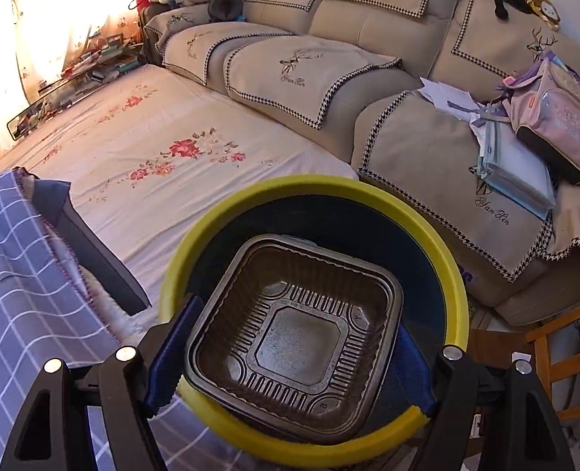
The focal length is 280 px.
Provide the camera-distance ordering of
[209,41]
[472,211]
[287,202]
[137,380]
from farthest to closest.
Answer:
[209,41]
[472,211]
[287,202]
[137,380]

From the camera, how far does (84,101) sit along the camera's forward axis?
1383 mm

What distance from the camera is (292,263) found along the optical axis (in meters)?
0.115

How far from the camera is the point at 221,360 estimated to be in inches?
3.95

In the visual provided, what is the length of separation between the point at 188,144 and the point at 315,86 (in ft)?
1.814

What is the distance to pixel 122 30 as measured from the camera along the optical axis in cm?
153.0

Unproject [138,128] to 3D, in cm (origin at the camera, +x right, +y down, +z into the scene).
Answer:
(-72.8, -51.3, 111.4)

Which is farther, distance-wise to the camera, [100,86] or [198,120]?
[100,86]

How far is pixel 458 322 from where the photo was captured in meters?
0.173

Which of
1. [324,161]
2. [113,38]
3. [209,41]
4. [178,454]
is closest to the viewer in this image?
[178,454]

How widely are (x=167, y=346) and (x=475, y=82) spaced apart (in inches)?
49.95

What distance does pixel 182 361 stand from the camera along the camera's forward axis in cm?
8.6

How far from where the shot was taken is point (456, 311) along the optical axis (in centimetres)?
18.0

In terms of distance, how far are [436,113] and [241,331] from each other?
0.826 m

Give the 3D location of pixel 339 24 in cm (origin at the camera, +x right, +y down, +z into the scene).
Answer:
(25.7, -107.6, 109.2)

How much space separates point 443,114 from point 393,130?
17.6 cm

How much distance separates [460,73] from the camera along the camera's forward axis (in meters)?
0.839

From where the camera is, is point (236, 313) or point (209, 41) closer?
point (236, 313)

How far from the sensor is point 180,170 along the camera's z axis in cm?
93.3

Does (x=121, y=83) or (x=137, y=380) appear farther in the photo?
(x=121, y=83)

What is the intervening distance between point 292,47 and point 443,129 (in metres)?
0.693

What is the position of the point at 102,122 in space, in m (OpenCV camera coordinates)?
(-1.047, -0.624, 1.180)

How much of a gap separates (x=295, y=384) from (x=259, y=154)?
963 mm
